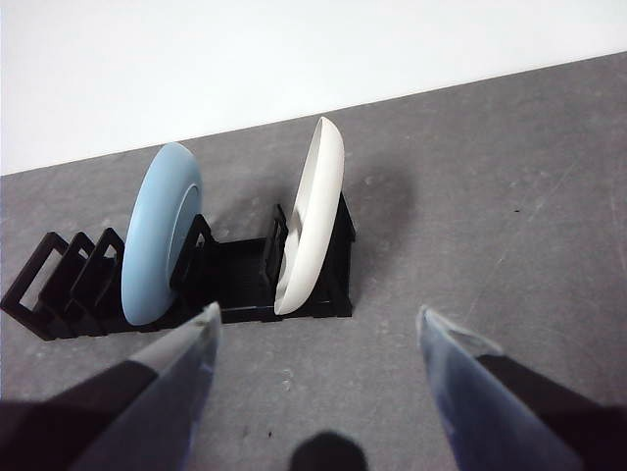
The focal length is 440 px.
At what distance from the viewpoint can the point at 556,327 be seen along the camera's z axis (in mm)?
395

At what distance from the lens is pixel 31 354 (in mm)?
554

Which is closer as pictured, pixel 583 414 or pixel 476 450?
pixel 583 414

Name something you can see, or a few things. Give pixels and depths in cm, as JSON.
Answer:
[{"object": "cream plate", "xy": [312, 210], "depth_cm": 35.1}, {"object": "plate rack", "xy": [236, 280], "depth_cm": 54.0}, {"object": "light blue plate", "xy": [162, 231], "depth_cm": 40.5}]

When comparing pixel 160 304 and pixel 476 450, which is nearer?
pixel 476 450

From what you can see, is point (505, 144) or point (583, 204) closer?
point (583, 204)

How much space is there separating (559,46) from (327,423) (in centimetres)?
61.2

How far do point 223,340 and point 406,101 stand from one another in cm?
46.3

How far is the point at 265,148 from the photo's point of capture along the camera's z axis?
0.726 meters

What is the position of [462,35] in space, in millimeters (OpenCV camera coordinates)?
(207, -290, 649)

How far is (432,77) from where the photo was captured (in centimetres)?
69.8

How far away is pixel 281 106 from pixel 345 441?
1.832 feet

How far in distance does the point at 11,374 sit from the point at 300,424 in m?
0.387

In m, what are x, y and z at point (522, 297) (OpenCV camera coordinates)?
(0.192, 0.061, 0.423)

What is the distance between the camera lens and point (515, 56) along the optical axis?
26.11 inches

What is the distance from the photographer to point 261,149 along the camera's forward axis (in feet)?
2.394

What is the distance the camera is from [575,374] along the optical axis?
36.4cm

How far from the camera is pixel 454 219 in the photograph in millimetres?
514
